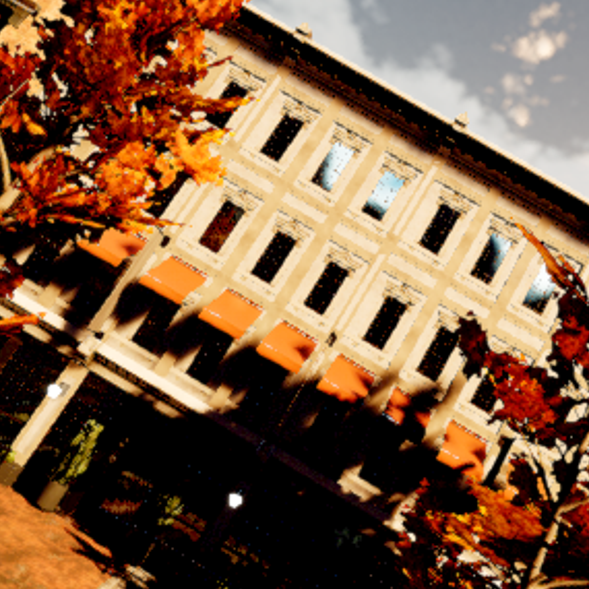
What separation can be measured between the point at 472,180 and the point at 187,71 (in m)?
9.13

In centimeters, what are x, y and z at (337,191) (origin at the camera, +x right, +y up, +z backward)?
(125, 284, -1795)

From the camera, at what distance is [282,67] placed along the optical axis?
18.5 meters

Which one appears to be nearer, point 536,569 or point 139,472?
point 536,569

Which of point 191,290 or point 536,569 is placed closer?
point 536,569

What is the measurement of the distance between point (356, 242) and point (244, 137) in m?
4.18

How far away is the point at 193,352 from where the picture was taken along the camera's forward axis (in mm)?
17119

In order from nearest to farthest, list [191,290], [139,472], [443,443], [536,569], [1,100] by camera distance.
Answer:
[536,569], [1,100], [443,443], [191,290], [139,472]

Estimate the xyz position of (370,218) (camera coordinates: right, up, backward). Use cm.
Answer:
(212, 208, -1769)

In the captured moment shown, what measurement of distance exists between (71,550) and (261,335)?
624 centimetres

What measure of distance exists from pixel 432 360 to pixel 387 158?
568 centimetres

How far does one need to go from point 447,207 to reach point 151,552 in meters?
11.4

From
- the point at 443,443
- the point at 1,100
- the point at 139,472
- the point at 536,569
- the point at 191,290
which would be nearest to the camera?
the point at 536,569

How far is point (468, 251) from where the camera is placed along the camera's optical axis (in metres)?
17.3

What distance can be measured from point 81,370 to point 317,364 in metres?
5.77

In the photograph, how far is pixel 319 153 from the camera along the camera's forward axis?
1818cm

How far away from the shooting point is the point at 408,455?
54.1 ft

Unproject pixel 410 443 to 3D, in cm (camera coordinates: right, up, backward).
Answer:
(298, -374, -1653)

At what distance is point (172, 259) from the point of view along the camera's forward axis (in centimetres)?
1747

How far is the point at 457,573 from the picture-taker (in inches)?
428

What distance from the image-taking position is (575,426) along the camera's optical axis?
41.2 feet

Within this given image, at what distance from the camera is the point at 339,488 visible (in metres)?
16.0

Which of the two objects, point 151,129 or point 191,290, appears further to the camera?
point 191,290
